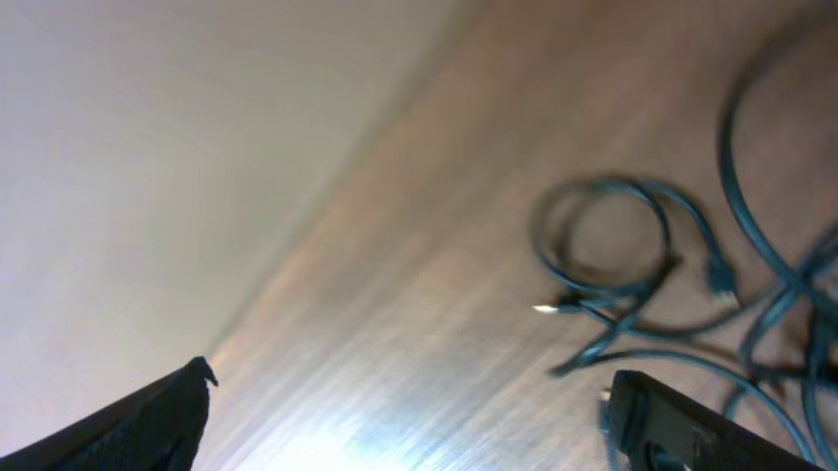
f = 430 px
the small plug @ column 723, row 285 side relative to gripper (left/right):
right
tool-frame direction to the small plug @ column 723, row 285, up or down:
down
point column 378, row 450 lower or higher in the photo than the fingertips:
lower
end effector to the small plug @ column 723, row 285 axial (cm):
17
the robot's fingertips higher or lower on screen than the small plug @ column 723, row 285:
lower
